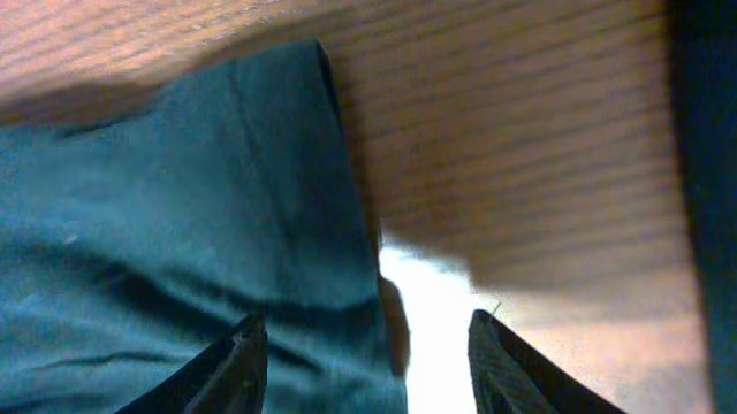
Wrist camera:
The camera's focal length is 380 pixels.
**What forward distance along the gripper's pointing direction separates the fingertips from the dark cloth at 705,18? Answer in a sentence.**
Depth-wise, along the approach, the dark cloth at 705,18 lies in front of the fingers by 2.1 centimeters.

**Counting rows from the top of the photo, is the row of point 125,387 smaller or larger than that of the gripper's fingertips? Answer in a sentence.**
The row number is larger for point 125,387.

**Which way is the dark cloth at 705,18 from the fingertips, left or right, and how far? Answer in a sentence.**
For the fingers to line up with the dark cloth at 705,18, the hand should shift 7.5 centimeters right.

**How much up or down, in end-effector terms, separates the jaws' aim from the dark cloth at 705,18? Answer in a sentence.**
Viewed through the wrist-mounted camera, the dark cloth at 705,18 is displaced vertically from the gripper's boresight by 7.5 centimeters up.

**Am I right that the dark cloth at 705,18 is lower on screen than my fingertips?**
No.

